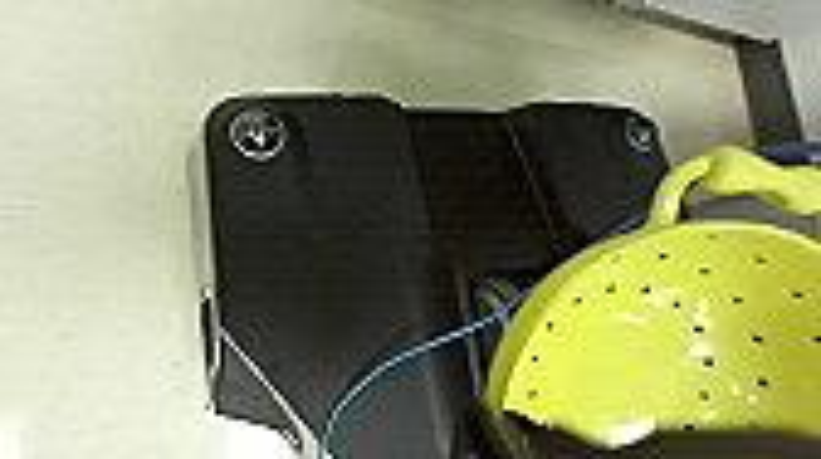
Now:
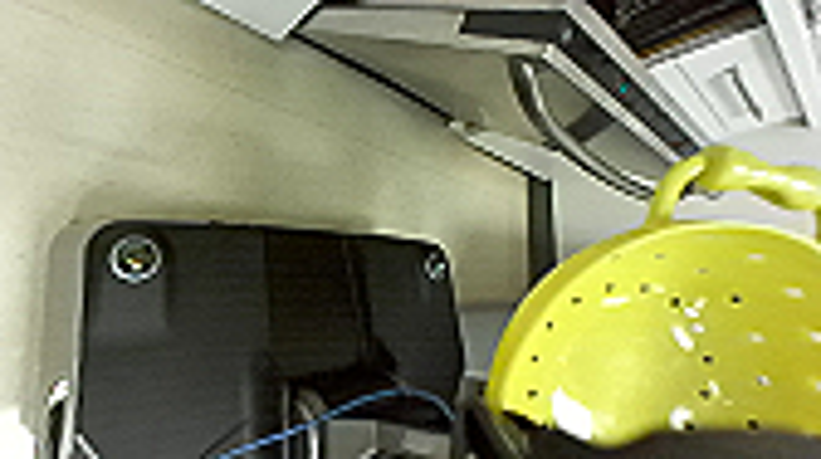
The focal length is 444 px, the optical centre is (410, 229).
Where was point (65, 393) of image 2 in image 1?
[210, 294]
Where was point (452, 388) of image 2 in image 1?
hidden
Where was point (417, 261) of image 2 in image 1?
[611, 128]
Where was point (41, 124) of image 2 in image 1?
[179, 63]
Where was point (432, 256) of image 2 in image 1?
[630, 120]
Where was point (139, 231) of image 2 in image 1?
[255, 106]
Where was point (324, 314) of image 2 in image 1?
[495, 200]
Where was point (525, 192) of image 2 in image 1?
[736, 67]
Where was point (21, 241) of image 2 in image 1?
[179, 177]
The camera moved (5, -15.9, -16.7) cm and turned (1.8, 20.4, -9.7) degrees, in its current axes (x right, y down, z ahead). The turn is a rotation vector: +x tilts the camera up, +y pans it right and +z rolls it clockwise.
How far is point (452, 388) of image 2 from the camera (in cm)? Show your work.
In image 1: hidden, so can't triangulate
Depth ≈ 84.7 cm
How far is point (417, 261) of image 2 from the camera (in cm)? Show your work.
In image 1: (611, 128)
Lens distortion: small
Without the rotation = (611, 128) rotated by (-1.8, -20.4, 9.7) degrees = (452, 170)
Disparity in y = 170 − 261 = -91 px
Pixels from centre = 170 − 229 = -59 px
Depth = (focal length × move down − pixels from centre × move ahead) ÷ disparity = (444 × (-15.9) − (-59) × (-16.7)) ÷ (-91) = (-7059.6 − 985.3) ÷ (-91) = -8044.9 ÷ (-91) = 88.4 cm
